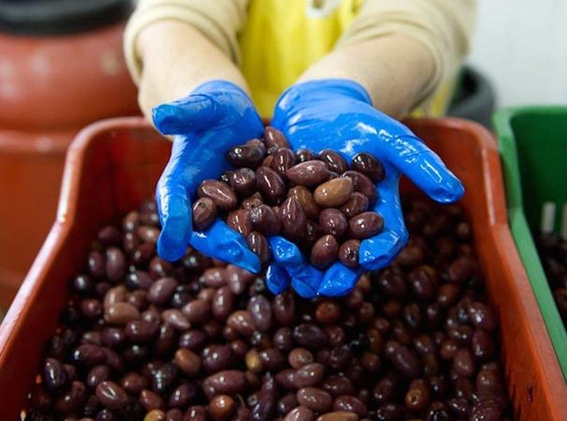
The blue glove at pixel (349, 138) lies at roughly 80.0 cm from the camera.
